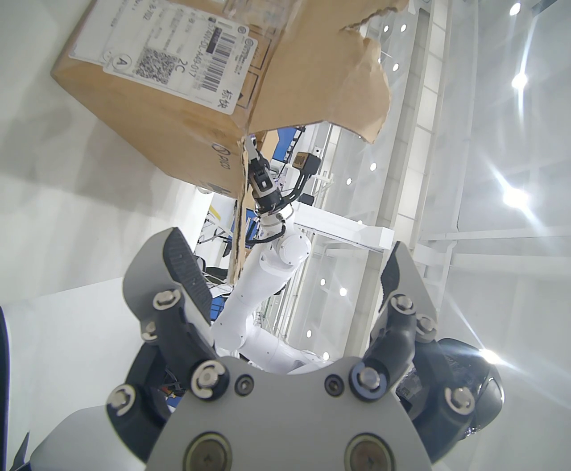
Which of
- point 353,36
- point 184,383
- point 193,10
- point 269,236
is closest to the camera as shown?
point 184,383

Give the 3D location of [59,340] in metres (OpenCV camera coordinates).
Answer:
(-0.295, 0.134, 0.248)

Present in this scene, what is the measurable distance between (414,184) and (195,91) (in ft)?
19.437

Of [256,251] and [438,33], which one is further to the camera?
[438,33]

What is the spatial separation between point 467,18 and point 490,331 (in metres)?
6.843

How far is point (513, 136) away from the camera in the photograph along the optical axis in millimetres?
3410

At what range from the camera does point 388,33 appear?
5.783 metres

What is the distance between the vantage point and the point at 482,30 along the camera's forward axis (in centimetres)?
398.8

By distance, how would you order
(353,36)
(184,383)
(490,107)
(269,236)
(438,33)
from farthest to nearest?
1. (438,33)
2. (490,107)
3. (269,236)
4. (353,36)
5. (184,383)

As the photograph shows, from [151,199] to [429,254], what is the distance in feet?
18.231

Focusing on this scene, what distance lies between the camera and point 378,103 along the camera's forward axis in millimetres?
134

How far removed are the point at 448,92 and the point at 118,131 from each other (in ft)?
22.545

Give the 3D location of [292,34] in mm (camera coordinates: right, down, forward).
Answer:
(1, -172, 174)

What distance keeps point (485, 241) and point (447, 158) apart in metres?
2.079

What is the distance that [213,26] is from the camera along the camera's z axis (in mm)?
172

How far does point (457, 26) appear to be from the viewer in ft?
15.130

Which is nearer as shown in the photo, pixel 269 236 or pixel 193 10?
pixel 193 10

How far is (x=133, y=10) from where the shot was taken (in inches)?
6.21

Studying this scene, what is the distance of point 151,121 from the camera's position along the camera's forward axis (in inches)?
7.54

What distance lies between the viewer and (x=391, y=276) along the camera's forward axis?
0.102 metres

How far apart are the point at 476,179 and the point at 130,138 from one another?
548.4cm

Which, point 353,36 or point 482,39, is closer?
point 353,36

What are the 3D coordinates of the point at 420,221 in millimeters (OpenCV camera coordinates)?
(3074, -344, 5038)
